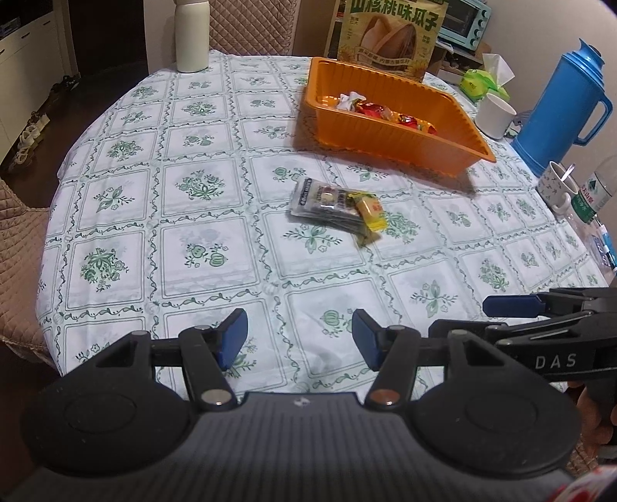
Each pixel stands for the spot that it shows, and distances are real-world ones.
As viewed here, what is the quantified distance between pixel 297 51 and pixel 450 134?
111.7cm

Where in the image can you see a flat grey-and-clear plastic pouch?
(327, 203)

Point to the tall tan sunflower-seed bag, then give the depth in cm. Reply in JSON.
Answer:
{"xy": [393, 35], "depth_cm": 43.1}

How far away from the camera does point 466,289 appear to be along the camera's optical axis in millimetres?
271

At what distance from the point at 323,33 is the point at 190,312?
1.15m

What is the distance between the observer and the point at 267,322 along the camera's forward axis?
0.22 m

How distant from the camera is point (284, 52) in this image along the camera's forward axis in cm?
102.6

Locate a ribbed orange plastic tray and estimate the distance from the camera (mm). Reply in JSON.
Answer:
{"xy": [389, 144], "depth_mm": 349}

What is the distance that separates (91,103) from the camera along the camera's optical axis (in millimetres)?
1640

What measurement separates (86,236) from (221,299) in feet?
0.54

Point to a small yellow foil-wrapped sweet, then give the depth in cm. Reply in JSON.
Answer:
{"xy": [369, 212], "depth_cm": 26.7}

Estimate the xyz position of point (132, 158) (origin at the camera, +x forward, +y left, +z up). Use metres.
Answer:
(0.305, 0.212, 0.109)

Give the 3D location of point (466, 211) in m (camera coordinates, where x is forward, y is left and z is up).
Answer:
(0.346, -0.225, 0.045)

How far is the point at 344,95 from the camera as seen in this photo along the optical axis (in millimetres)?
433

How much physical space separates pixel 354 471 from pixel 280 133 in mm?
383

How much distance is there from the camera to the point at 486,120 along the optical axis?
0.50 m

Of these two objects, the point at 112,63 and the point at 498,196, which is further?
the point at 112,63

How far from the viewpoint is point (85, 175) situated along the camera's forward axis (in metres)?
0.28

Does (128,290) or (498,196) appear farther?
(498,196)

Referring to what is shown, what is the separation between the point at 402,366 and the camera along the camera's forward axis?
0.07 meters

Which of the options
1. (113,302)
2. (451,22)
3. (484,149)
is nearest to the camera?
(113,302)
